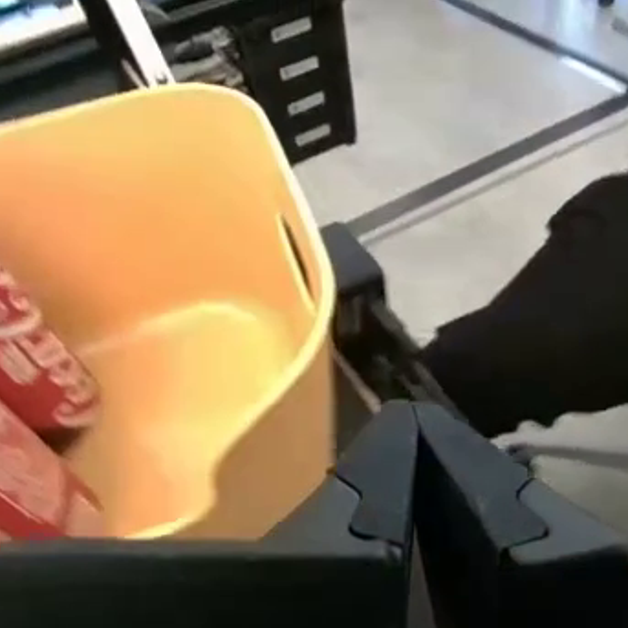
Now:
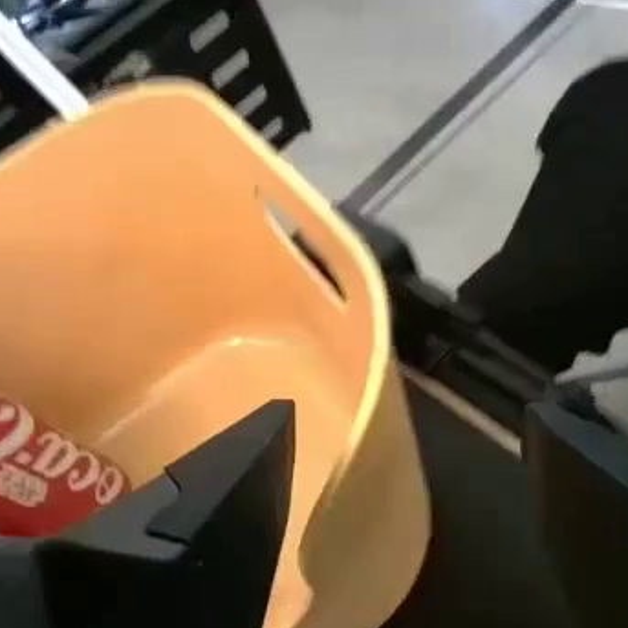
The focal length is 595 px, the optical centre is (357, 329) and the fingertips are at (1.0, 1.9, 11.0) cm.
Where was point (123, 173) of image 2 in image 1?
[173, 147]
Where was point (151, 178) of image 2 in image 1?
[193, 159]
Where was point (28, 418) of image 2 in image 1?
[37, 314]
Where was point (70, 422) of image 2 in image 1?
[68, 328]
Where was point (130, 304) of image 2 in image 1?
[141, 253]
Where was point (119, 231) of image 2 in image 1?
[153, 192]
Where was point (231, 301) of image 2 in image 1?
[228, 276]
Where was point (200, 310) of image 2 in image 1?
[201, 275]
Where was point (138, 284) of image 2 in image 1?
[152, 239]
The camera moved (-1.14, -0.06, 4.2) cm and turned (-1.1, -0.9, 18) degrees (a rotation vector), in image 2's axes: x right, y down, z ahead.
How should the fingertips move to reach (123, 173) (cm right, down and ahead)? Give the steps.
Same point in image 1: (173, 147)
Lens distortion: small, but the point shifts too little to triangulate reliably
Estimated depth ~ 21.9 cm
Right of the camera = (x - centre x) * depth / focal length = (123 - 357) * 21.9 / 595 = -8.6 cm
Down from the camera = (y - centre y) * depth / focal length = (173 - 329) * 21.9 / 595 = -5.7 cm
From the fingertips = (right, down, depth) - fingertips = (-8.6, -5.7, 21.9) - (1.0, 1.9, 11.0) = (-9.6, -7.6, 10.9) cm
Would closing now pinch that exact spot? no
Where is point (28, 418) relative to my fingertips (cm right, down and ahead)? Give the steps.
Same point in image 1: (37, 314)
Lens distortion: small
With the camera's turn undone = (37, 314) rotated by (1.1, 0.9, -18) degrees = (58, 400)
Shift in x = 58 - 28 = 30 px
Pixels from centre = 58 - 357 = -299 px
Depth = (focal length * move right - pixels from centre * move ahead) / shift = (595 * (-1.14) - (-299) * 4.2) / 30 = (-678.3 - (-1255.8)) / 30 = 577.5 / 30 = 19.2 cm
Right of the camera = (x - centre x) * depth / focal length = (28 - 357) * 19.2 / 595 = -10.6 cm
Down from the camera = (y - centre y) * depth / focal length = (418 - 329) * 19.2 / 595 = 2.9 cm
From the fingertips = (right, down, depth) - fingertips = (-10.6, 2.9, 19.2) - (1.0, 1.9, 11.0) = (-11.6, 1.0, 8.2) cm
Would closing now pinch that exact spot? no
